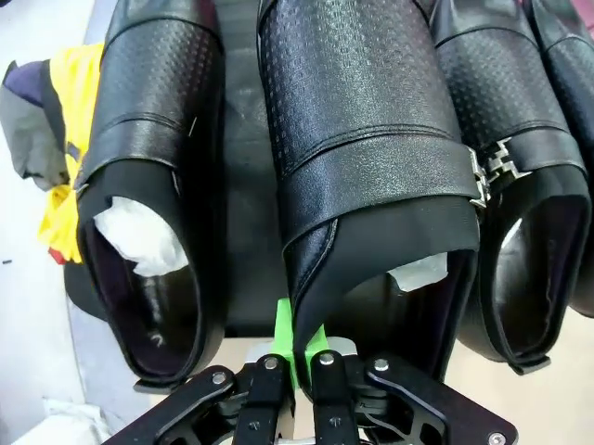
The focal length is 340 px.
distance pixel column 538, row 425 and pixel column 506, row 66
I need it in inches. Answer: 17.1
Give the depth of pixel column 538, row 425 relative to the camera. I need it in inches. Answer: 12.0
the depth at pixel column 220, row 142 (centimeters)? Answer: 21.0
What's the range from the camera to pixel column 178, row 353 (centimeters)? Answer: 17.7
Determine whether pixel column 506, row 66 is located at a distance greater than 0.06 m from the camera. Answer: Yes.
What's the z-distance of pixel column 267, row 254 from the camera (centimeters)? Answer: 23.6
